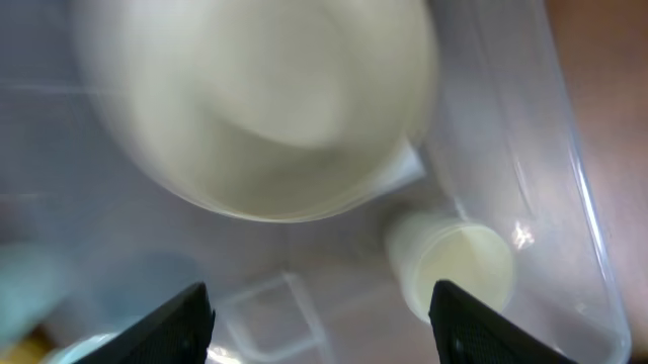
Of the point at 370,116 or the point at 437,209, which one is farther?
the point at 437,209

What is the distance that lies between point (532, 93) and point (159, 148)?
0.319 metres

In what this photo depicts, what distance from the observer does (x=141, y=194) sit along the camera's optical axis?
0.924ft

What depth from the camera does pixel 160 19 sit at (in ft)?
0.691

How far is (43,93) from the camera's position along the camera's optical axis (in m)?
0.260

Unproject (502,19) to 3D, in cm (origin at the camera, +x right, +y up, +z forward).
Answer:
(15.7, 14.5, 28.8)

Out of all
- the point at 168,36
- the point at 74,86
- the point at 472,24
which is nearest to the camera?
the point at 168,36

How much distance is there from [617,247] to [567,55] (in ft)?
0.678

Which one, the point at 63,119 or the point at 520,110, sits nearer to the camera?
the point at 63,119

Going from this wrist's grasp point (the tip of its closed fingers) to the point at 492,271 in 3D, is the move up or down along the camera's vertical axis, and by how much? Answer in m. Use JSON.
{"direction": "down", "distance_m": 0.029}

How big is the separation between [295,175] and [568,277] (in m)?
0.309

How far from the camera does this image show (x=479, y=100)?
29.8 centimetres

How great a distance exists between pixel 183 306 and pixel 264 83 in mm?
213

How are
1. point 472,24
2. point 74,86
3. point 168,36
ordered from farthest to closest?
1. point 472,24
2. point 74,86
3. point 168,36

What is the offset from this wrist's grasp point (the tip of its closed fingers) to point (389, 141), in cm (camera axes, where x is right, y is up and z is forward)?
(4.6, 6.3, 13.4)

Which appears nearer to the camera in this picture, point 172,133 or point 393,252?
point 172,133

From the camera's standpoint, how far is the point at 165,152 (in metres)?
0.220

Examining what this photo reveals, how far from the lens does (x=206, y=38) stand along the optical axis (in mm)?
241

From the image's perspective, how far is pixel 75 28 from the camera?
0.837ft

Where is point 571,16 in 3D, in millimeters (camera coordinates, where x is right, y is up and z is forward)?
(223, 151, 294)

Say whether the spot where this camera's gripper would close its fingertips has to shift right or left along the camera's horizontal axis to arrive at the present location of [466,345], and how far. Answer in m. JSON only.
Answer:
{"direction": "right", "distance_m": 0.034}

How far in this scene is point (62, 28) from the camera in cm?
25.4

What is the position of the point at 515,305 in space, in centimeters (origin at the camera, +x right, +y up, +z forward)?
(19.9, -12.8, 34.0)

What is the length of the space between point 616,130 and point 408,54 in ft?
0.828

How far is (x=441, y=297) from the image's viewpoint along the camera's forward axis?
0.289 feet

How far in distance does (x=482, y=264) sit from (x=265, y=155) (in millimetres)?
180

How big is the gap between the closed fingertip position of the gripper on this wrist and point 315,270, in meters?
0.219
